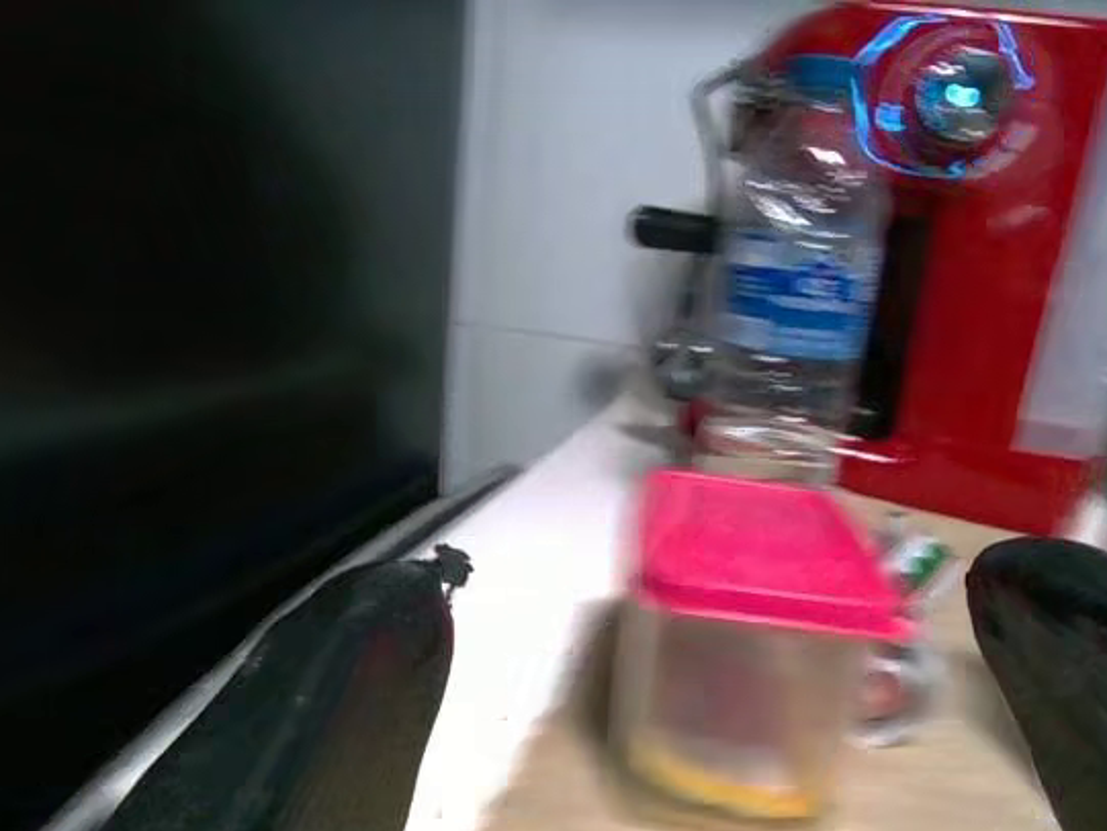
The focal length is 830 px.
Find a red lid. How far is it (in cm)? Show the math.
Position in the image: (731, 547)
Endpoints: (640, 536), (878, 567)
Size in the image = √((878 − 640)² + (567 − 536)²) = 240 px
Physical size ≈ 5.8 cm
Depth = focal length × physical size / size in the image = 830 × 5.8 / 240 = 20.1 cm
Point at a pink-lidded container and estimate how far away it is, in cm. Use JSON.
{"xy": [764, 594], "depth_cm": 18.3}
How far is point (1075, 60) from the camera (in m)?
0.39
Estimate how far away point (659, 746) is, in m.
0.21
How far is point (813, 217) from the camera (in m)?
0.32
